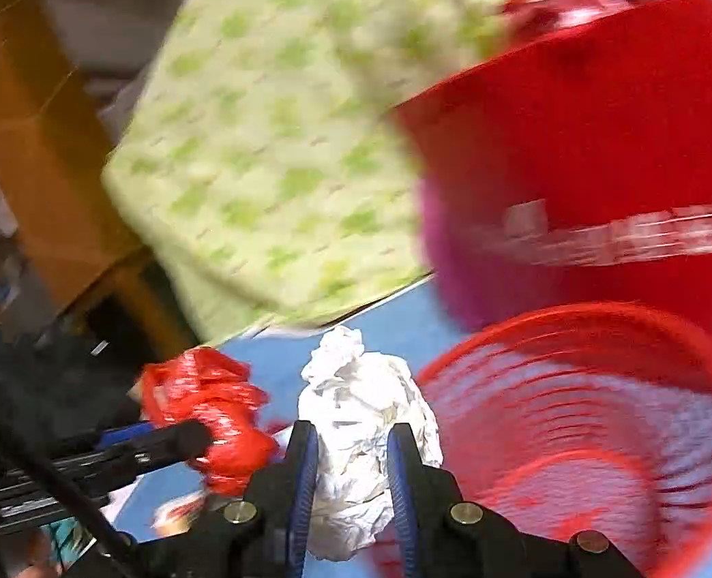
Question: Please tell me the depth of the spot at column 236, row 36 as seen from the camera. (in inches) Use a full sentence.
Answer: Measured from the camera, the spot at column 236, row 36 is 42.3 inches away.

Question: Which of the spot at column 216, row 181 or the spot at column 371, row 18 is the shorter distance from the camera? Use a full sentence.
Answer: Of the spot at column 216, row 181 and the spot at column 371, row 18, nearest the camera position is the spot at column 371, row 18.

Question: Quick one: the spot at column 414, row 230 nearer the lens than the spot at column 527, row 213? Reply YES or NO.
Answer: NO

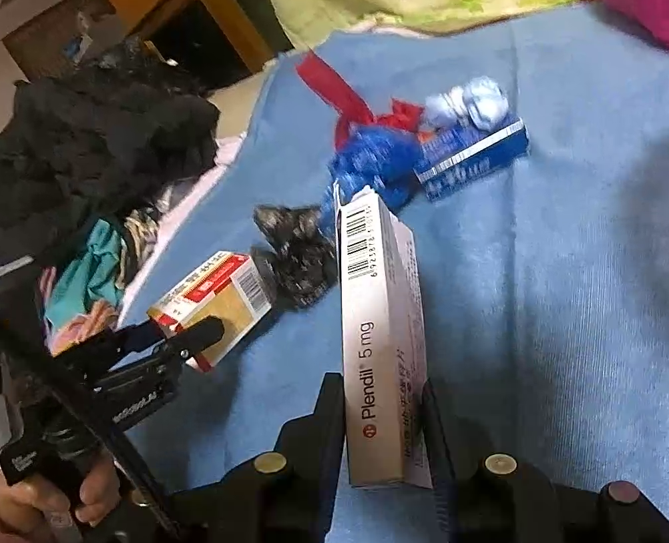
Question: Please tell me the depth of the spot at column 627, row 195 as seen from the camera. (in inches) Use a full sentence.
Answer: Measured from the camera, the spot at column 627, row 195 is 8.6 inches away.

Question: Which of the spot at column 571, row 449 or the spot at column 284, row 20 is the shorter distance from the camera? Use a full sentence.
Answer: Of the spot at column 571, row 449 and the spot at column 284, row 20, nearest the camera position is the spot at column 571, row 449.

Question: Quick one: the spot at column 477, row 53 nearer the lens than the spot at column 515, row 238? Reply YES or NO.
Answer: NO

